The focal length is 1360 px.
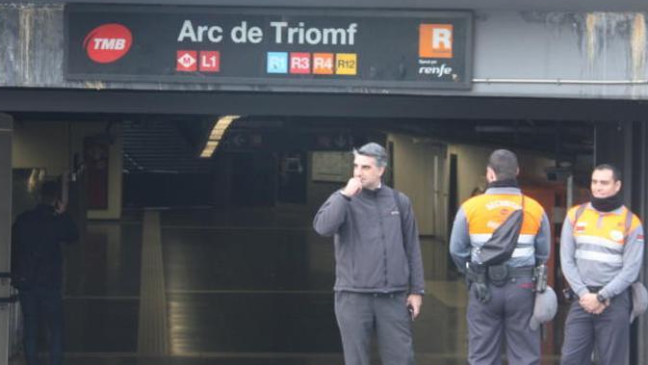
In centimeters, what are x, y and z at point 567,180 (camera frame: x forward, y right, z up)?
(1564, 281, 2)

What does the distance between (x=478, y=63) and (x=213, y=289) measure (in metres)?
12.7

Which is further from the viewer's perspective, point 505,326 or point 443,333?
point 443,333

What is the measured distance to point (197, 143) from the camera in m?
35.5

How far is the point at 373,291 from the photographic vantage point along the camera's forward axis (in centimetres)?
725

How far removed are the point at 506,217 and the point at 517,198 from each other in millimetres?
126

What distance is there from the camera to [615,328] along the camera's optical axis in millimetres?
7780

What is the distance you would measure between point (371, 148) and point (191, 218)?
30071mm

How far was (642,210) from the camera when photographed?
10.1 metres

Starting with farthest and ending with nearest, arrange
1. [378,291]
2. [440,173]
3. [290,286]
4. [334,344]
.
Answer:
[440,173] → [290,286] → [334,344] → [378,291]

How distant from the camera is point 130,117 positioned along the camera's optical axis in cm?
1843

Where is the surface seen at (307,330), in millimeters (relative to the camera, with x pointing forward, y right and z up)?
(16225, -196, -1771)

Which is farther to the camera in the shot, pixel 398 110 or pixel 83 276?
pixel 83 276

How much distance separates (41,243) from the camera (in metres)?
11.6

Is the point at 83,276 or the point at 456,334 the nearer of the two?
the point at 456,334

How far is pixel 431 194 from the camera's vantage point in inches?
1182

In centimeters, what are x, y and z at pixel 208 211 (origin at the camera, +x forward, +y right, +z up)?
(4033, -342, -86)

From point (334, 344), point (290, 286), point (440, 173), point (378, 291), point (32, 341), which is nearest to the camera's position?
point (378, 291)

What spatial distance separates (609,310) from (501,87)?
170cm

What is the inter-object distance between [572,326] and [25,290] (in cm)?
560

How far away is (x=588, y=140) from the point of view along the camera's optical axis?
47.1 ft

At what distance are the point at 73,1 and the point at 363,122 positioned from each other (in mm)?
13181

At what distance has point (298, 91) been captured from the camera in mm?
8802
